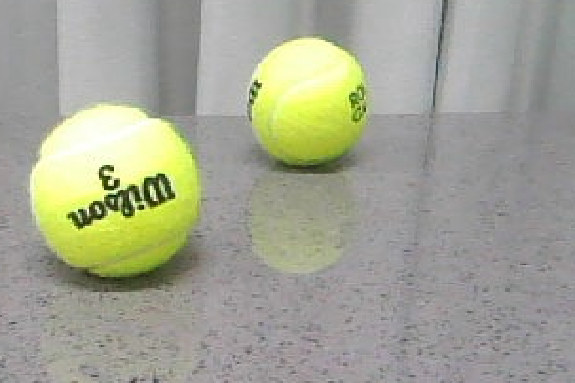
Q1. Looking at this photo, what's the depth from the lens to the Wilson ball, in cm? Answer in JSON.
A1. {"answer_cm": 35.6}

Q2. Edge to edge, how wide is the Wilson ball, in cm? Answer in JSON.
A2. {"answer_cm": 6.7}

